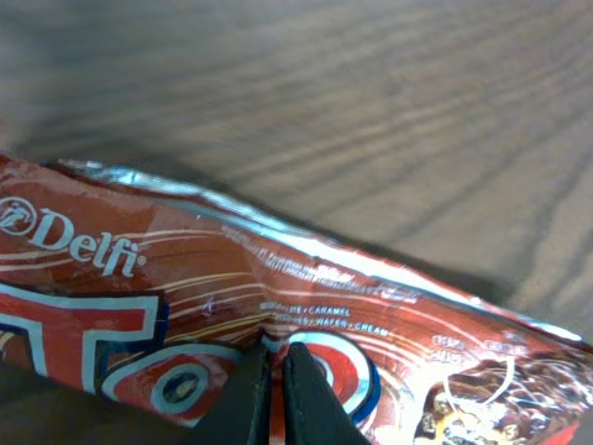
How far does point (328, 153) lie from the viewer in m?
0.130

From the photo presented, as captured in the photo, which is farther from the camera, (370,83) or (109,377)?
(370,83)

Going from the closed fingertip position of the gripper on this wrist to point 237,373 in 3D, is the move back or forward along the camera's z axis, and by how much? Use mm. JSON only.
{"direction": "back", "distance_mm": 19}

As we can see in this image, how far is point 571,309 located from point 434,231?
0.065 meters

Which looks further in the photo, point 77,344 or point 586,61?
point 586,61

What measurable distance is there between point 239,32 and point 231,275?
0.263ft

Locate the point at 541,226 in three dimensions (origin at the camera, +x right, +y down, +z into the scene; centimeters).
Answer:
(9.5, 0.2, 16.1)

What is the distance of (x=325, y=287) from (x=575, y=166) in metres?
0.138

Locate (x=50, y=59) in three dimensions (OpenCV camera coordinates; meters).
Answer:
(-0.066, -0.044, 0.103)

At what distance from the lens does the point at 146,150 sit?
0.351 ft

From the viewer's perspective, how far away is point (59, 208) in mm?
89

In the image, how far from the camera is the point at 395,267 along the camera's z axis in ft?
0.406

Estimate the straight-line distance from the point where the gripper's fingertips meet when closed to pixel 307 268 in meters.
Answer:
0.028

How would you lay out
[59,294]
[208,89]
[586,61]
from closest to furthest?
[59,294], [208,89], [586,61]

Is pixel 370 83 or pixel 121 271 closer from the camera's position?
pixel 121 271

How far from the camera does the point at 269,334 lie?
0.327 ft

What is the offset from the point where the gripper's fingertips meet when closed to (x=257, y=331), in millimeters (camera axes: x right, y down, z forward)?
(-3, -7, 4)

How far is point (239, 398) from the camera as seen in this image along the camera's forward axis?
67 mm

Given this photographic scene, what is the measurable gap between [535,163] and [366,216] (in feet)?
0.288

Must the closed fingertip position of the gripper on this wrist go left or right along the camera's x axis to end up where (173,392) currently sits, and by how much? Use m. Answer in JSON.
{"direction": "left", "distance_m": 0.022}

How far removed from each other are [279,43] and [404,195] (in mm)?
66

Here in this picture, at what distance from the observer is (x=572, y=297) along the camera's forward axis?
157 mm

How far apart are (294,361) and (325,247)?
41 mm

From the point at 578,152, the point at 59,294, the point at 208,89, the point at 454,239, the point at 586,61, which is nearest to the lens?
the point at 59,294

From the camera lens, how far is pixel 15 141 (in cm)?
9.5

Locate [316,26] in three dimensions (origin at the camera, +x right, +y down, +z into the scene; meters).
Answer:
(0.007, -0.069, 0.142)

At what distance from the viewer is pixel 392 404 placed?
4.30 inches
